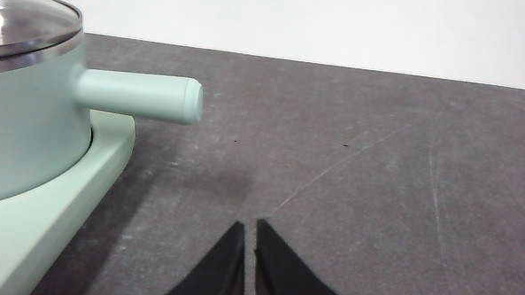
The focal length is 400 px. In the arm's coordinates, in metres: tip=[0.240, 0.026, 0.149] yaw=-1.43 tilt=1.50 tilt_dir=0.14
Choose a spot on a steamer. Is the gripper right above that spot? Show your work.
Steamer: at (14, 135)
Where the gripper would land: below the image
Gap right in the image ≈ -0.137 m
Gap up in the image ≈ 0.115 m
Image right, in the arm's axes = (cos(yaw), sin(yaw)) = (cos(-1.43), sin(-1.43)) = (0.140, -0.990)
Image up, in the arm's axes = (-sin(yaw), cos(yaw)) = (0.990, 0.140)
Move = gap right × image right + gap up × image up = -0.137 × (0.140, -0.990) + 0.115 × (0.990, 0.140) = (0.095, 0.152) m
Goal = tip + move = (0.240, 0.026) + (0.095, 0.152) = (0.335, 0.178) m
Length of the move = √(0.095² + 0.152²) = 0.179 m
Lined up (within 0.02 m)? 0.179 ≥ 0.02, so no
